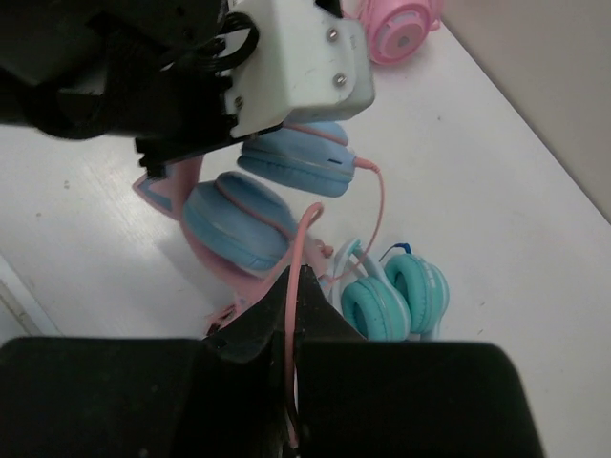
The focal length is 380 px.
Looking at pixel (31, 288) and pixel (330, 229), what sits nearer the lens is pixel (31, 288).
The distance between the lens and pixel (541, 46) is 21.2 inches.
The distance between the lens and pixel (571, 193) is 23.8 inches.
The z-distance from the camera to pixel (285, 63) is 6.0 inches.
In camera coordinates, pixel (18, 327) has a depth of 13.8 inches.
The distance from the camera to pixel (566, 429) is 19.2 inches.
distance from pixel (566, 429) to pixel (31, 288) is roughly 25.7 inches
